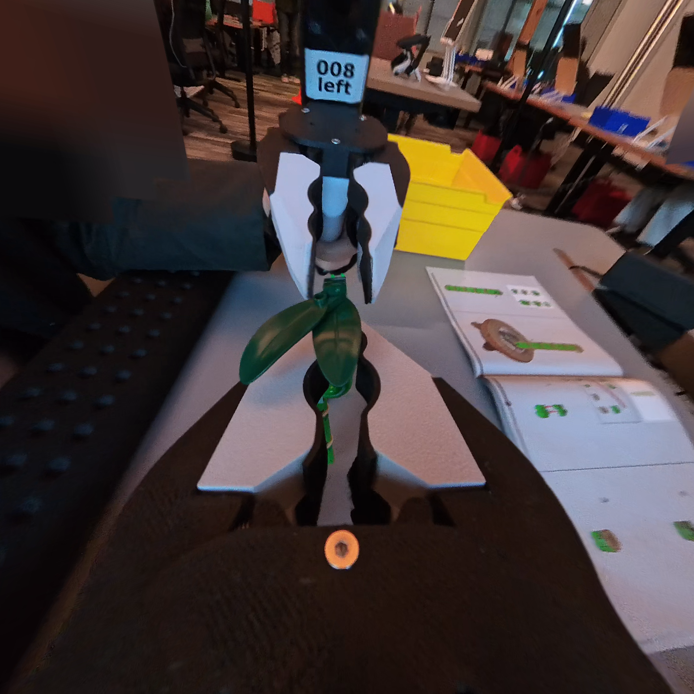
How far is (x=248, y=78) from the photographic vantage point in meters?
2.123

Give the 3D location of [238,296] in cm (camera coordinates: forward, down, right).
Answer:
(31.7, -5.5, -11.8)

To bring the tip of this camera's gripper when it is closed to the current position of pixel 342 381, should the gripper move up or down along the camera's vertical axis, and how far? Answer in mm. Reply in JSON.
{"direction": "down", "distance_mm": 23}

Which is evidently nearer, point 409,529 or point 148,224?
point 409,529

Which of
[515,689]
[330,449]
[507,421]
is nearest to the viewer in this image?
[515,689]

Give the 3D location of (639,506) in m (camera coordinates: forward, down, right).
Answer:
(0.224, 0.123, 0.225)

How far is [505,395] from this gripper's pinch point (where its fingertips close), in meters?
0.187

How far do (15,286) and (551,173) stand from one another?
16.785 ft

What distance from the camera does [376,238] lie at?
15.0 cm

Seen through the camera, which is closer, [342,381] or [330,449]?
[342,381]

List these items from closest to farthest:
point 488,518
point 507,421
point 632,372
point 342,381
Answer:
point 488,518 → point 342,381 → point 507,421 → point 632,372

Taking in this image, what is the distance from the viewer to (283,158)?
0.174 m

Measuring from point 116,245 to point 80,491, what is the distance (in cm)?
22.0

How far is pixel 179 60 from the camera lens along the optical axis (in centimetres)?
239.8

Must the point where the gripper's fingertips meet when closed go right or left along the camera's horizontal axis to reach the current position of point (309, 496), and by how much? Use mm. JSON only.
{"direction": "left", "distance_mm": 23}

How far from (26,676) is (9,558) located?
0.050m

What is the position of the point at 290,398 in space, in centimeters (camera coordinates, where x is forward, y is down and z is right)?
(8.7, 1.6, -1.7)

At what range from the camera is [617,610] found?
7.00 inches

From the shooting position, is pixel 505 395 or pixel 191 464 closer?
pixel 191 464

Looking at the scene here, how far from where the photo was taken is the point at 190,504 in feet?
0.199

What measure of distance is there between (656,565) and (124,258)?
1.608ft

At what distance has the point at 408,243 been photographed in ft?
1.400

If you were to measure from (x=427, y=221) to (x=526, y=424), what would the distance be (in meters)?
0.283

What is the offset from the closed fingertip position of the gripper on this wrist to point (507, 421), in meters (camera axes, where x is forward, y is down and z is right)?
(0.095, 0.077, 0.138)

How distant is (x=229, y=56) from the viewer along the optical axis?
13.467 feet

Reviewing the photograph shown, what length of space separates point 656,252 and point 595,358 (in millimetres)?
2284

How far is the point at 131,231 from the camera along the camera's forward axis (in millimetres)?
268
